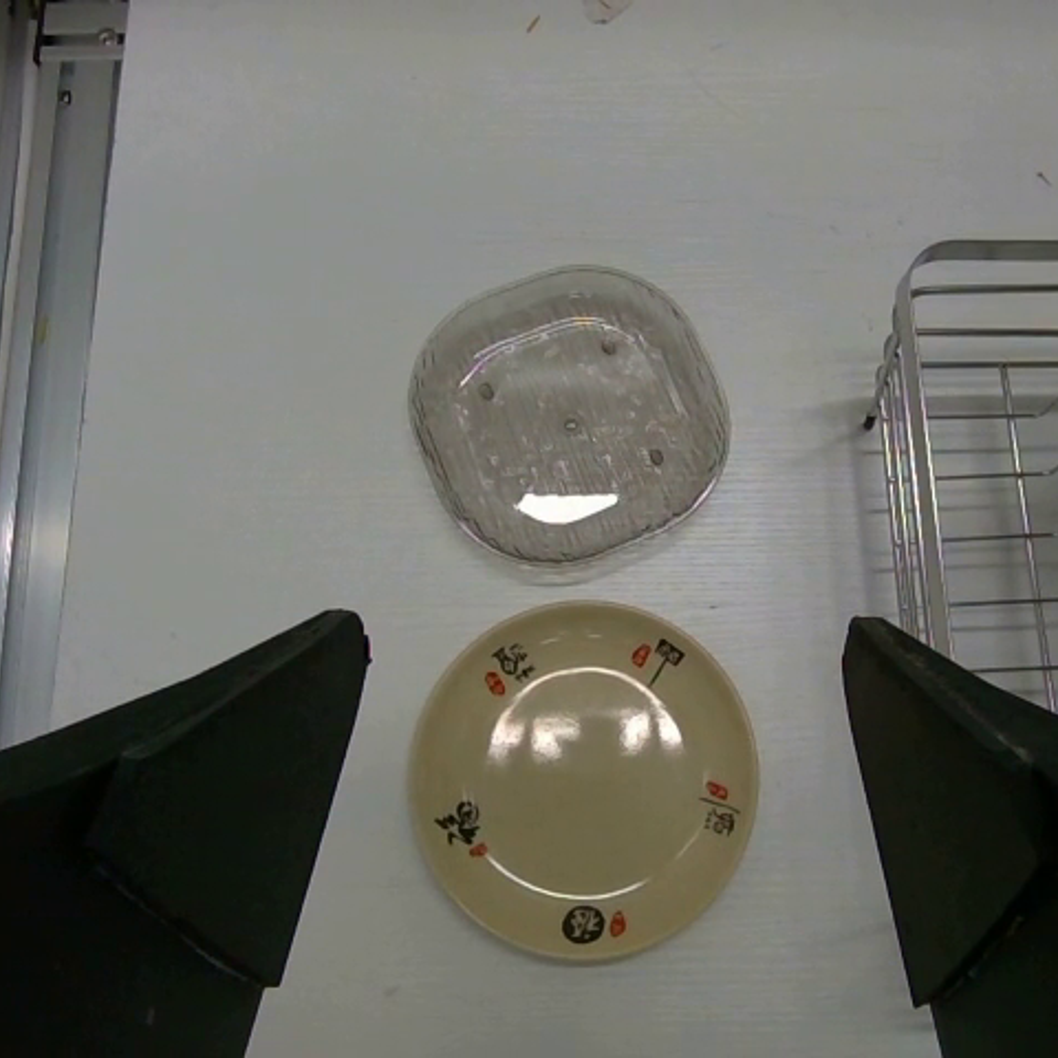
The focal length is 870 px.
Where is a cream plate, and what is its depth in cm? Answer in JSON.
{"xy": [585, 759], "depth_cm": 38.8}
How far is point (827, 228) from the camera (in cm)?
46.3
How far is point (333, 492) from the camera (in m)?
0.417
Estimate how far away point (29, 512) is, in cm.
45.1
